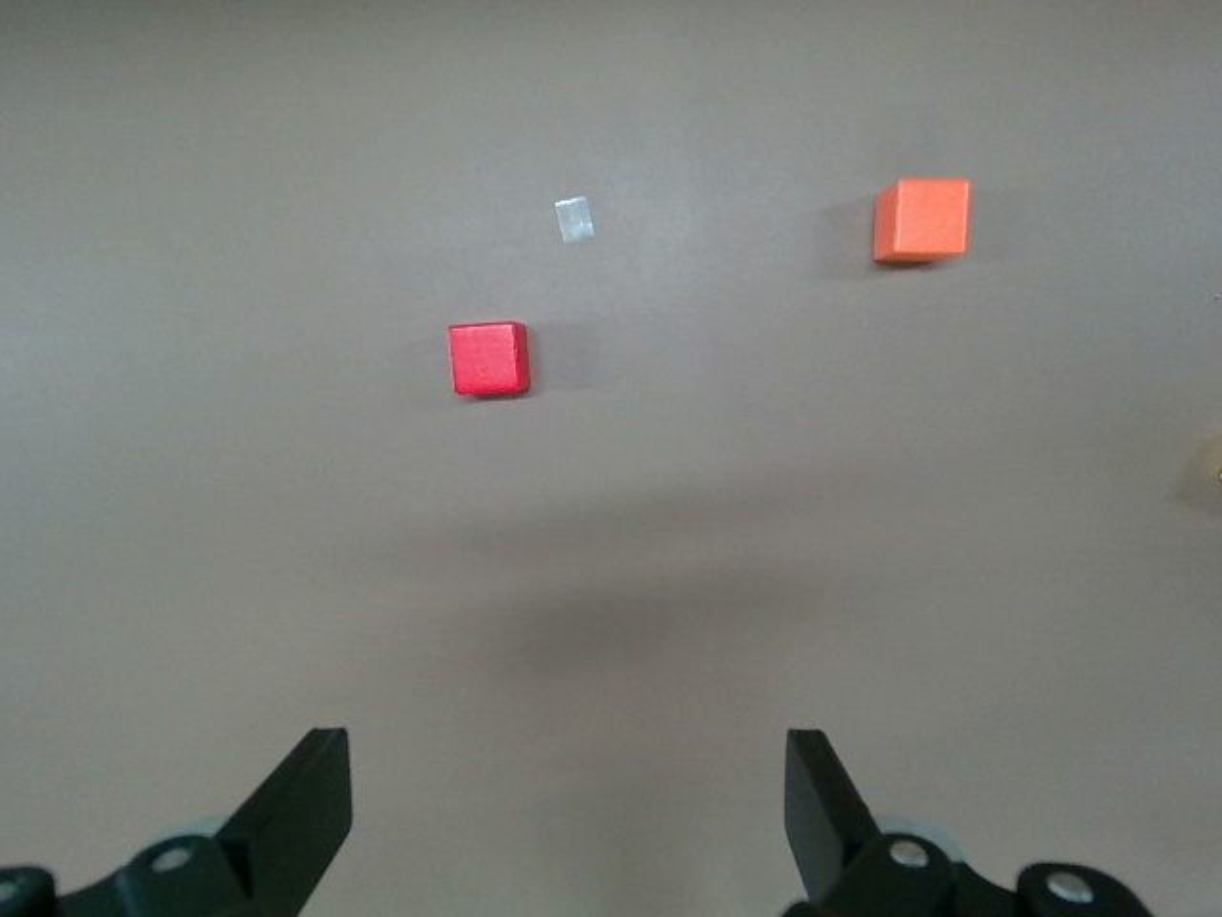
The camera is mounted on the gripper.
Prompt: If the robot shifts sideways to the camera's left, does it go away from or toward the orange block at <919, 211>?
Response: away from

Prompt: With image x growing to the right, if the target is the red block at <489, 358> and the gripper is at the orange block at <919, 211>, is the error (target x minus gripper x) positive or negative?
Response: negative

